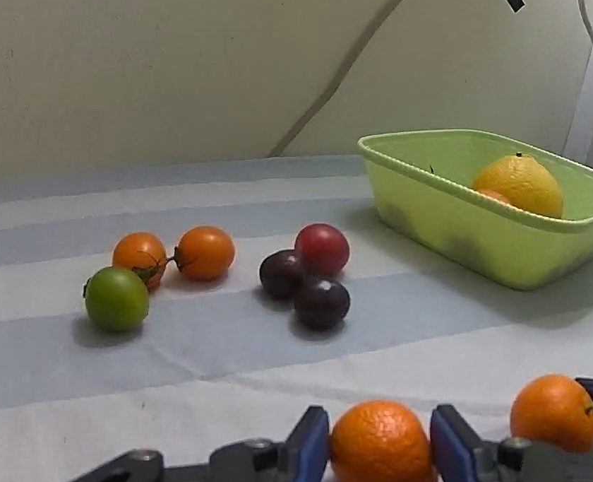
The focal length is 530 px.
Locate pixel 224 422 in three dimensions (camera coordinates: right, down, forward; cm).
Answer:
(-2.8, 6.6, 18.7)

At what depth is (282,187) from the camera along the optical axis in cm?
42.4

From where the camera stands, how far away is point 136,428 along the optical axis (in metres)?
0.18

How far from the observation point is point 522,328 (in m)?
0.25

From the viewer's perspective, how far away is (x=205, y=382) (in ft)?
0.67

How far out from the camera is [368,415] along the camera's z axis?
13.9 centimetres

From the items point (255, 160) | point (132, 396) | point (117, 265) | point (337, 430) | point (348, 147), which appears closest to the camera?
point (337, 430)

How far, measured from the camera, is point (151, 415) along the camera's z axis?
0.19 meters

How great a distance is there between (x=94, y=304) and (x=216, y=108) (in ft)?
0.97

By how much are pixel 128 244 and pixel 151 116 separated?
23.3cm

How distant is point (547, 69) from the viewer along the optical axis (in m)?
0.59

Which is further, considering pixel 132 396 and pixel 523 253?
pixel 523 253

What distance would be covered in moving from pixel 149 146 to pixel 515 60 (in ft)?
1.40

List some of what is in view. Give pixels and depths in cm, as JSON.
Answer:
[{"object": "light green plastic basket", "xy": [517, 250], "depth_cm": 27.1}, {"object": "green tomato", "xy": [116, 300], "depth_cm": 22.0}, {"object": "round orange mandarin", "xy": [384, 460], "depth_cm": 12.9}, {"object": "yellow lemon", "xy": [518, 184], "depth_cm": 31.3}]

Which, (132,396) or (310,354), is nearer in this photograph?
(132,396)

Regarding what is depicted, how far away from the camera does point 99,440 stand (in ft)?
0.56

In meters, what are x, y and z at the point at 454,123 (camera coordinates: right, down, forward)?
(0.179, -0.139, 0.581)

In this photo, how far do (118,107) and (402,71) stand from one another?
11.24 inches
